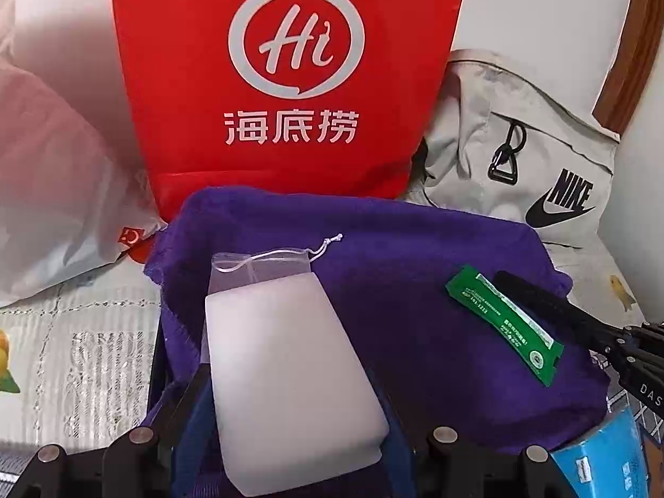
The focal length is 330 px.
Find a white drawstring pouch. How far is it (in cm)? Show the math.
Pixel: (287, 371)
Edges: (211, 380), (354, 351)
Span in the image = √((354 − 211)² + (380 − 351)²) = 146 px
Real span ≈ 4.9 cm
Depth = focal length × real span / span in the image = 330 × 4.9 / 146 = 11.1 cm
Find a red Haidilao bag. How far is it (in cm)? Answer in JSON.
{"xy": [293, 61], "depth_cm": 17.1}
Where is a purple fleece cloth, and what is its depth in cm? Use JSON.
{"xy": [431, 323], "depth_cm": 23.1}
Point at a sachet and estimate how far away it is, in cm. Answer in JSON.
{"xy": [504, 323], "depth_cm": 22.8}
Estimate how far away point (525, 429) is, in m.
0.18
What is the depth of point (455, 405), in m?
0.19
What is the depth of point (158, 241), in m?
0.24
